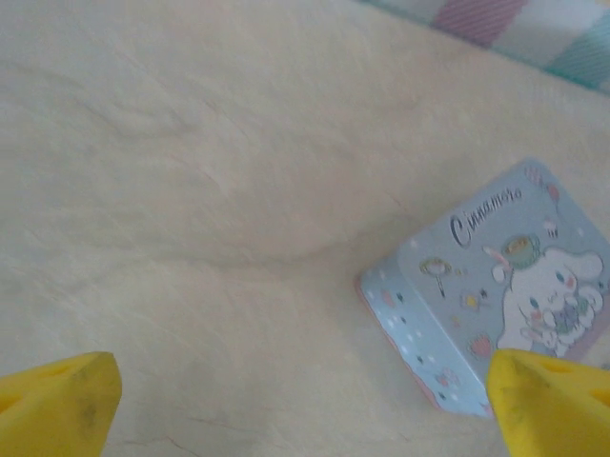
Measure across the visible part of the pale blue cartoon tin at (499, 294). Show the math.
Real size ≈ 18.0 cm
Opposite edges: (405, 360), (595, 228)
Apparent size = √((595 − 405)² + (360 − 228)²) = 231 px
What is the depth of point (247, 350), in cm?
26.4
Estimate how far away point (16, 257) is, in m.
0.248
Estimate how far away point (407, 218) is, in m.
0.342
